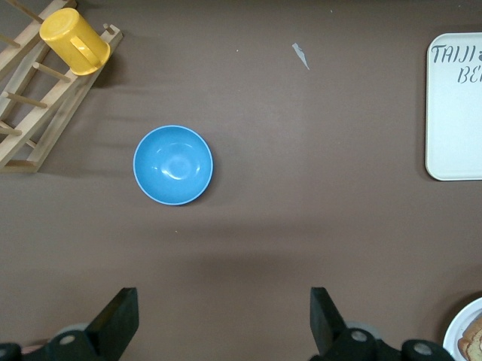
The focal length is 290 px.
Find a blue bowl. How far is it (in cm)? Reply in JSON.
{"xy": [173, 158], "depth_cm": 53.1}
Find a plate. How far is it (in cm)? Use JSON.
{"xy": [469, 315], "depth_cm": 54.2}
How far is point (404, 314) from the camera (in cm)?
56.2
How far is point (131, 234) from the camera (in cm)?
55.3
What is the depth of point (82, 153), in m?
0.544
